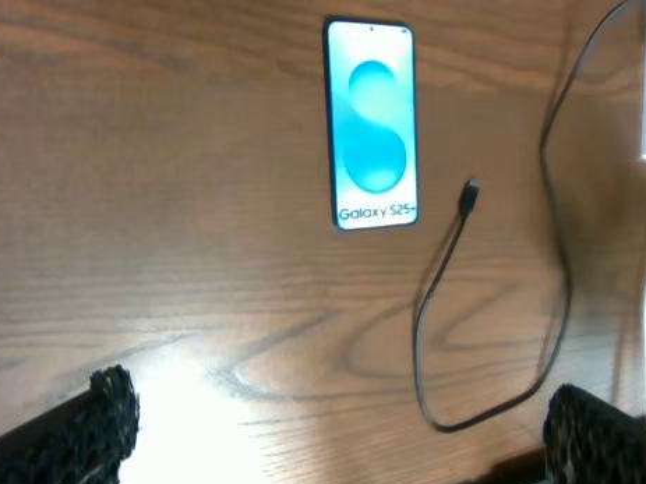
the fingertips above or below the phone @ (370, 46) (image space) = below
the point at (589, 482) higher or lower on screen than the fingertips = lower
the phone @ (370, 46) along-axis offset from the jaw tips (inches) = 12.2
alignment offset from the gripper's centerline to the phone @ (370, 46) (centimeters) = right 2.3; up 6.1
